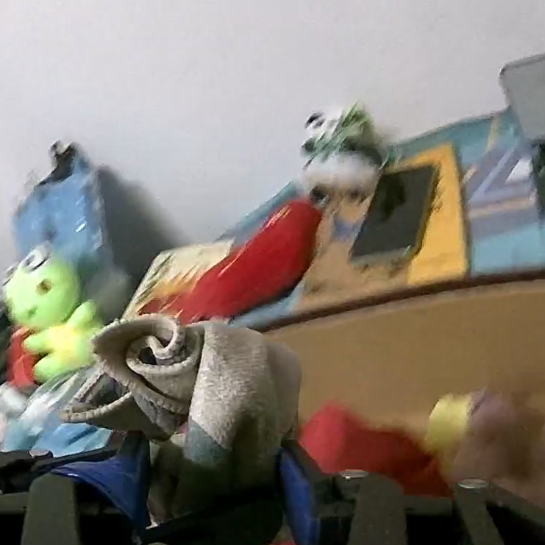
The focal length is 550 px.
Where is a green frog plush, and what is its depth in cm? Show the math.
Location: (41, 295)
Endpoints: (28, 253), (76, 369)
Size in the image = √((76 - 28)² + (369 - 253)²) = 126 px
Physical size ≈ 17.6 cm
Depth = focal length × physical size / size in the image = 550 × 17.6 / 126 = 76.8 cm
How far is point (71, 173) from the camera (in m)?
0.817
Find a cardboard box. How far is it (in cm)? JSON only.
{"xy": [385, 357], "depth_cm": 36.8}
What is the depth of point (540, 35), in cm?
47.7
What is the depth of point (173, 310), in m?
0.709
